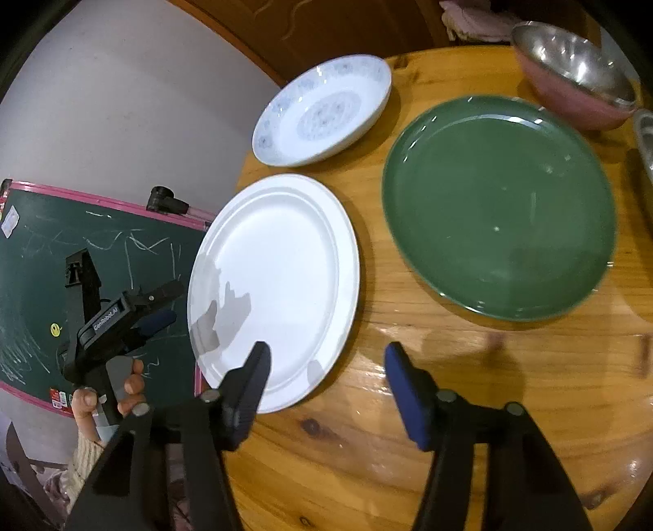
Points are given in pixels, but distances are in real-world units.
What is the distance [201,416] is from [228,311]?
204 millimetres

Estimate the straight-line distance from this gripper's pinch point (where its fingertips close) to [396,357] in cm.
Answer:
4.0

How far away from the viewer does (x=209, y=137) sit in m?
0.790

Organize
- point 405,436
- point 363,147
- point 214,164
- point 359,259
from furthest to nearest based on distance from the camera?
point 214,164, point 363,147, point 359,259, point 405,436

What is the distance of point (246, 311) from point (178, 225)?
38.0cm

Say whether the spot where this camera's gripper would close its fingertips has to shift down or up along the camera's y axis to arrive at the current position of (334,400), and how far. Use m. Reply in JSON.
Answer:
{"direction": "down", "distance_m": 0.052}

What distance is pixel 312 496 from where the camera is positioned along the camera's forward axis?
0.158 metres

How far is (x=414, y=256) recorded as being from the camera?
0.148 m

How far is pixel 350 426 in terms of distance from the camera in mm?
160

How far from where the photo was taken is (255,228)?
0.256m

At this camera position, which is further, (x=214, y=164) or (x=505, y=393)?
(x=214, y=164)

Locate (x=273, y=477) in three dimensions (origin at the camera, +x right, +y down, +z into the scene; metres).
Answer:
(-0.052, 0.188, 0.182)

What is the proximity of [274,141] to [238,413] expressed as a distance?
0.941 feet

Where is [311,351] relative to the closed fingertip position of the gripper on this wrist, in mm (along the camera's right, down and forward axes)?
(-13, 15, 48)

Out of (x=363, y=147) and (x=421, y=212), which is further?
(x=363, y=147)

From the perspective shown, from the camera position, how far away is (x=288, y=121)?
0.267 metres

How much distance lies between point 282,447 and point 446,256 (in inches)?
8.05

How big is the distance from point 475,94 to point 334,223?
0.191 meters

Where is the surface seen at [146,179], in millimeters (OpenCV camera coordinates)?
(-584, -329, 604)

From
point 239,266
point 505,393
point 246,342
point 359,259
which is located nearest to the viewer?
point 505,393

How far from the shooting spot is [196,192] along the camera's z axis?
2.563 feet

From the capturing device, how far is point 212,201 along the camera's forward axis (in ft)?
2.767

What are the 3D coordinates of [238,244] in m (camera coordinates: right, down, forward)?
(-0.099, -0.042, 0.267)

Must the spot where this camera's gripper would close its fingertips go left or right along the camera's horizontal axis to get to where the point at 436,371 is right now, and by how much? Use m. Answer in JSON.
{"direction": "right", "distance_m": 0.067}

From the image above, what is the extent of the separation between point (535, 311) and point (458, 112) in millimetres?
160

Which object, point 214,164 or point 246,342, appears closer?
point 246,342

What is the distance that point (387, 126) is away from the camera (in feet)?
0.650
